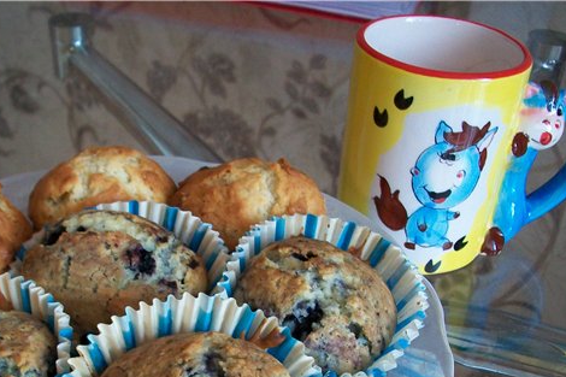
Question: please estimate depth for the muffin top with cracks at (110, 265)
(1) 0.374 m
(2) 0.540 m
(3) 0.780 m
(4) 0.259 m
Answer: 1

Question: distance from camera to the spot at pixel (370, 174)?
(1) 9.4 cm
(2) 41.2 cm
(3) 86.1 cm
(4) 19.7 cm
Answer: 2

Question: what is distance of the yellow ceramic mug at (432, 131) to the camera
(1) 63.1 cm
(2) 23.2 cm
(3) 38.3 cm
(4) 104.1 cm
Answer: 3

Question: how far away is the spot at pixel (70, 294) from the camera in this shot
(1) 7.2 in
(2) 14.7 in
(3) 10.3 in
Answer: 2

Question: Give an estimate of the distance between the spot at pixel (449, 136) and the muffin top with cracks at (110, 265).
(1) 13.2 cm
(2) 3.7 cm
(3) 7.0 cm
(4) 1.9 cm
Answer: 1

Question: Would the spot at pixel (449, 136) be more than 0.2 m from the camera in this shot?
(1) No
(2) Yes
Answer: 2

